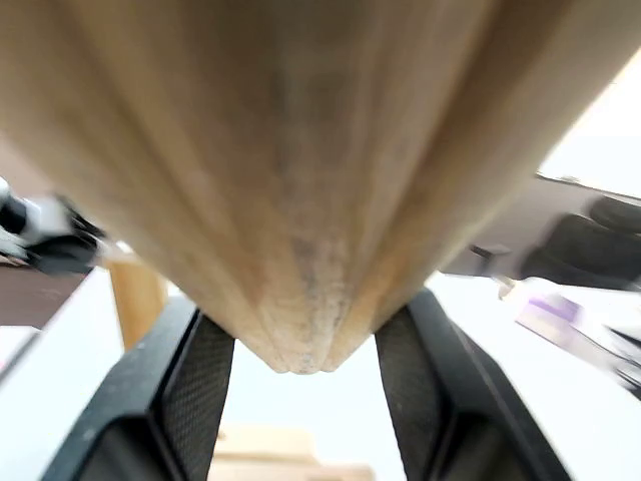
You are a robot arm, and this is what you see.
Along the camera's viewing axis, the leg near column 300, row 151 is 4 cm out.
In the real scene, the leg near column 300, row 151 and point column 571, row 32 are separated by 3 cm, point to point.
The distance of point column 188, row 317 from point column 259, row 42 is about 5 cm.
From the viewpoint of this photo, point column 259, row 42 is 3 cm away.
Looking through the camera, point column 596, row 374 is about 54 cm away.
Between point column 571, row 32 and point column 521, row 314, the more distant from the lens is point column 521, row 314.
